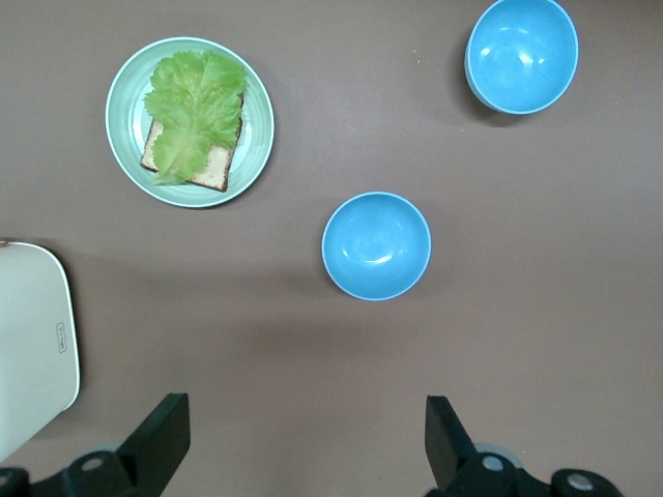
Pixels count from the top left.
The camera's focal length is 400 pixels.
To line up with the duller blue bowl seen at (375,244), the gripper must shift right.
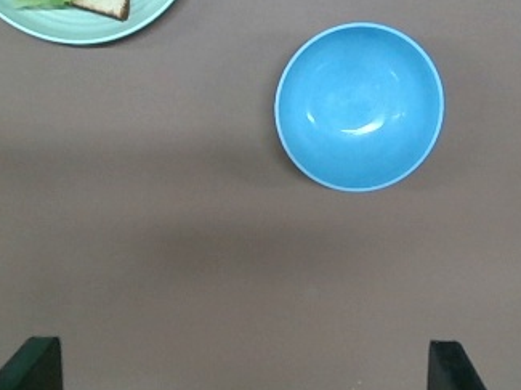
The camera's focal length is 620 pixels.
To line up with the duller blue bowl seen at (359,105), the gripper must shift right.
